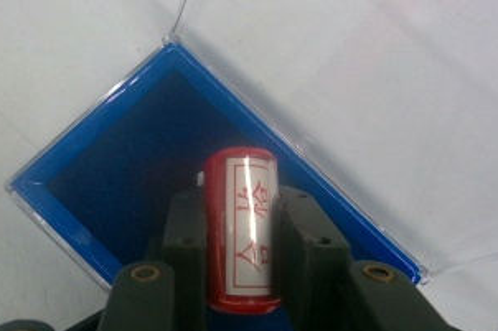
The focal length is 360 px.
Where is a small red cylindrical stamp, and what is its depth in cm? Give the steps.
Pixel: (239, 170)
Opposite edges: (240, 147), (243, 313)
Apparent size = sqrt((243 - 240)^2 + (313 - 147)^2) = 166 px
Real size ≈ 4.4 cm
Distance from the camera = focal length * real size / apparent size = 360 * 4.4 / 166 = 9.5 cm
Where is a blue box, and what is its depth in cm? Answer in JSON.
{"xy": [98, 185], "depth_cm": 13.0}
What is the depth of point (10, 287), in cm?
13.5
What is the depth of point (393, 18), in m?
0.17
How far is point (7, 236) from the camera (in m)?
0.14
